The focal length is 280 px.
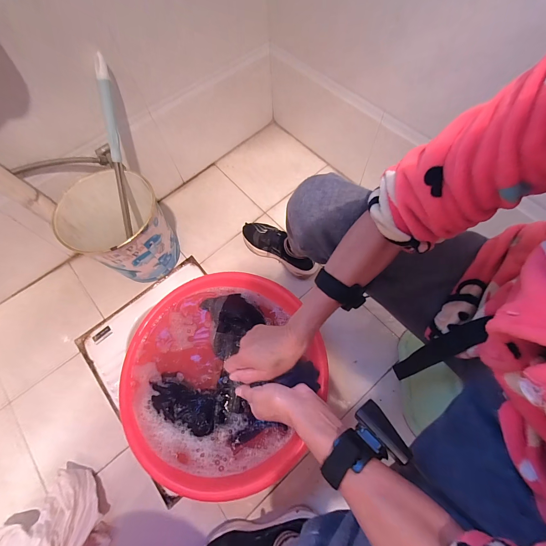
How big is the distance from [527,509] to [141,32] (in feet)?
3.558

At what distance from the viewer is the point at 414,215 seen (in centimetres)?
30.3

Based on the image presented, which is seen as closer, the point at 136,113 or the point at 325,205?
the point at 325,205

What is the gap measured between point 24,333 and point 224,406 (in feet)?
2.234

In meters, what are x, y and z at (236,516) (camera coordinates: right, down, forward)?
(-0.085, 0.562, 0.641)

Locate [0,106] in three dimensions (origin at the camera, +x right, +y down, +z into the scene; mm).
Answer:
(-576, -351, 587)

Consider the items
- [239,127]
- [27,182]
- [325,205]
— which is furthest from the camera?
[239,127]

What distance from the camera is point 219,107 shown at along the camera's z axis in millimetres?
973

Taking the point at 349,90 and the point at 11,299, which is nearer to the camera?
the point at 349,90

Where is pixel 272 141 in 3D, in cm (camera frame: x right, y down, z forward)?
(-0.1, -51.5, 109.3)

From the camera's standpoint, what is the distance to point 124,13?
0.618 metres

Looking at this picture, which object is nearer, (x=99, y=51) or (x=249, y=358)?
(x=249, y=358)

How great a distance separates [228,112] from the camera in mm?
1006

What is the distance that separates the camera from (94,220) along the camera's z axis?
2.610 ft

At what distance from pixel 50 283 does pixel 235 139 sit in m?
0.820

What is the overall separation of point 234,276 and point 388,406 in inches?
20.21

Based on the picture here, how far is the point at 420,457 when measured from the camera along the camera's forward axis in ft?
1.221

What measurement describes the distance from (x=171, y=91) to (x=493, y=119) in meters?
0.838

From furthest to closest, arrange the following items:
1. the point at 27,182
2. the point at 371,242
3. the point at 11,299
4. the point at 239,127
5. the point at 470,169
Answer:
the point at 239,127
the point at 11,299
the point at 27,182
the point at 371,242
the point at 470,169

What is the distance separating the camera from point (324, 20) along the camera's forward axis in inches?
28.22

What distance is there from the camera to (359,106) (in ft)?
2.587

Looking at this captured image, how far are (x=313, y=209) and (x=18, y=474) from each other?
3.152 feet

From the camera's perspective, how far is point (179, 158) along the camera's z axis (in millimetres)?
980
